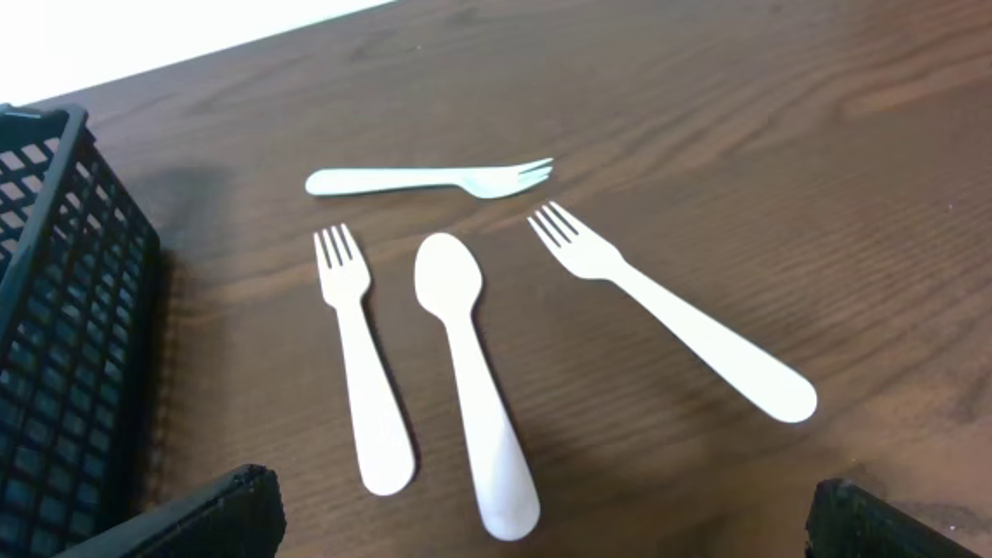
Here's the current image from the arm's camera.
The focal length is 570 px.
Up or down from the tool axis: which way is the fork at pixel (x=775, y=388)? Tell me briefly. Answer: It's down in the gripper's frame.
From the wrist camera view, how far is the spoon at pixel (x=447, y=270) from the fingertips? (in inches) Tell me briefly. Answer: roughly 8.5 inches
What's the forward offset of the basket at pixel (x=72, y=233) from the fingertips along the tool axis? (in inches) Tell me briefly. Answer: Around 6.7 inches forward.
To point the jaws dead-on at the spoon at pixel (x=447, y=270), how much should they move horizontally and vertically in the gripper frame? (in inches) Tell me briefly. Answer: It's 2.0 inches left and 1.3 inches down.
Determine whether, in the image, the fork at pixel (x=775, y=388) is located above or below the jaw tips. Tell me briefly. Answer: The fork at pixel (x=775, y=388) appears above the jaw tips in the image.
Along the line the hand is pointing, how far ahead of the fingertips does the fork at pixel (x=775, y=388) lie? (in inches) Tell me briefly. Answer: Still 4.9 inches.
